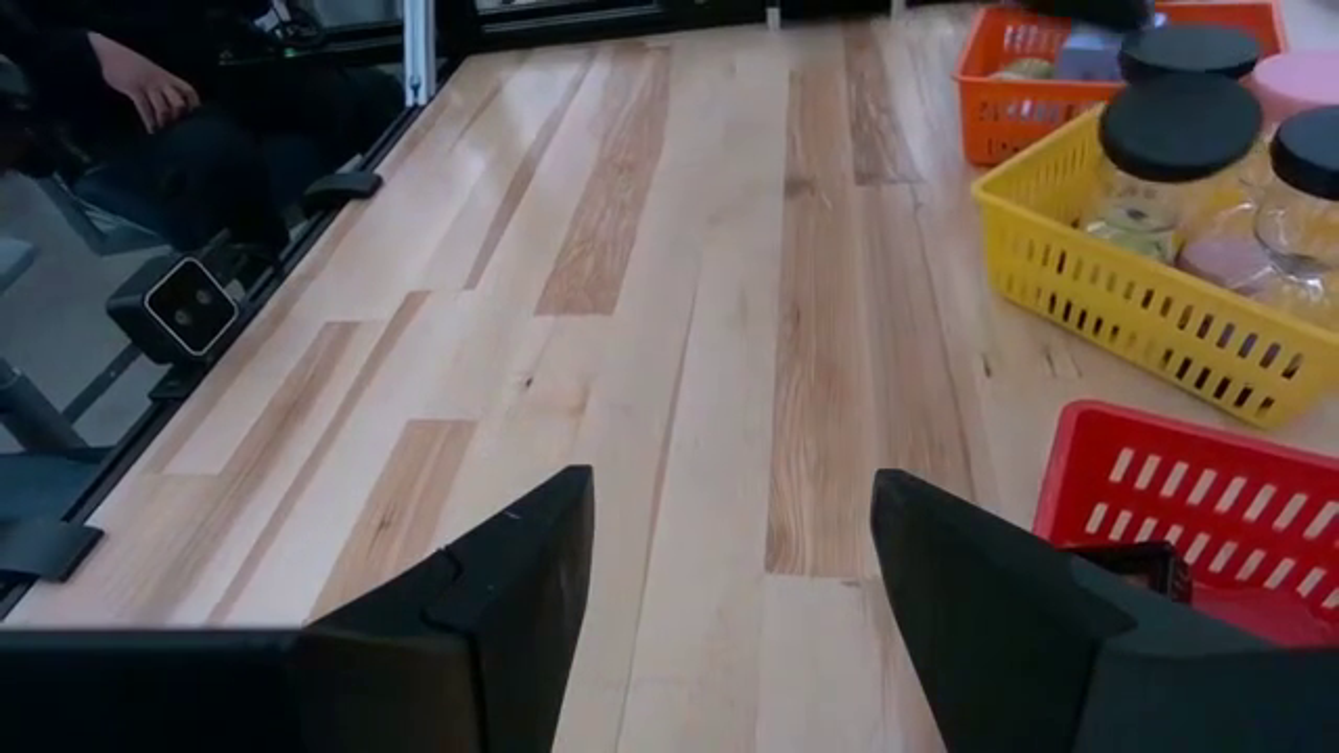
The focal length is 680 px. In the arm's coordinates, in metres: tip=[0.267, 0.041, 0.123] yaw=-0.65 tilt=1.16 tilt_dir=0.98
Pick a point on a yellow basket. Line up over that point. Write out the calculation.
Yellow basket: pixel (1224, 346)
Spot straight below the gripper: below the image
Gap right in the image ~ 0.179 m
Gap up in the image ~ 0.121 m
Image right, in the arm's axes = (cos(yaw), sin(yaw)) = (cos(-0.65), sin(-0.65)) = (0.796, -0.605)
Image up, in the arm's axes = (-sin(yaw), cos(yaw)) = (0.605, 0.796)
Move = gap right * image right + gap up * image up = 0.179 * (0.796, -0.605) + 0.121 * (0.605, 0.796) = (0.216, -0.012) m
New position = tip + move = (0.267, 0.041) + (0.216, -0.012) = (0.483, 0.029) m
Length of the move = sqrt(0.216**2 + (-0.012)**2) = 0.216 m
Lined up already (within 0.02 m)? 0.216 >= 0.02, so no
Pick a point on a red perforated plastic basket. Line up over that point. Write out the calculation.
Red perforated plastic basket: pixel (1155, 480)
Spot straight below the gripper: below the image
Gap right in the image ~ 0.127 m
Gap up in the image ~ 0.064 m
Image right, in the arm's axes = (cos(yaw), sin(yaw)) = (cos(-0.65), sin(-0.65)) = (0.796, -0.605)
Image up, in the arm's axes = (-sin(yaw), cos(yaw)) = (0.605, 0.796)
Move = gap right * image right + gap up * image up = 0.127 * (0.796, -0.605) + 0.064 * (0.605, 0.796) = (0.140, -0.026) m
New position = tip + move = (0.267, 0.041) + (0.140, -0.026) = (0.407, 0.015) m
Length of the move = sqrt(0.140**2 + (-0.026)**2) = 0.142 m
Lined up already (within 0.02 m)? 0.142 >= 0.02, so no
